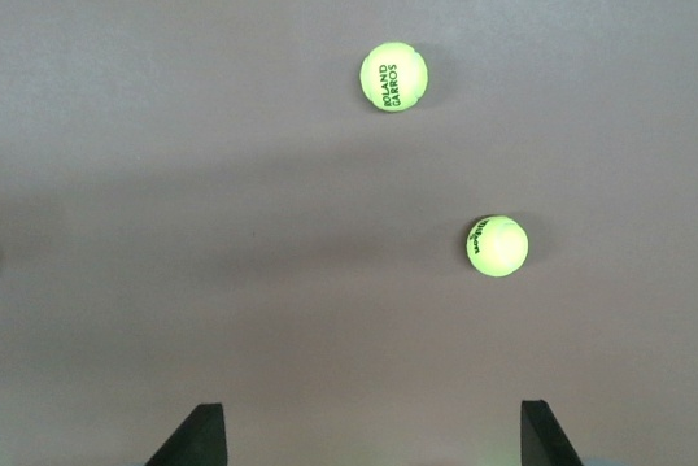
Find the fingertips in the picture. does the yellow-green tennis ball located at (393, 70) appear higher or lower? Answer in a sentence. In the picture, the yellow-green tennis ball located at (393, 70) appears higher than the fingertips.
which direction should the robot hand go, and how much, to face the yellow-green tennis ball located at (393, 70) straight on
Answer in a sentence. The lateral and vertical move bringing the gripper in line with the yellow-green tennis ball located at (393, 70) is 0.2 centimetres to the right and 17.4 centimetres up.
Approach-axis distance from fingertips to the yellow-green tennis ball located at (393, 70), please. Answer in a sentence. Looking down the gripper's axis, the fingertips are behind the yellow-green tennis ball located at (393, 70) by 35.0 centimetres.
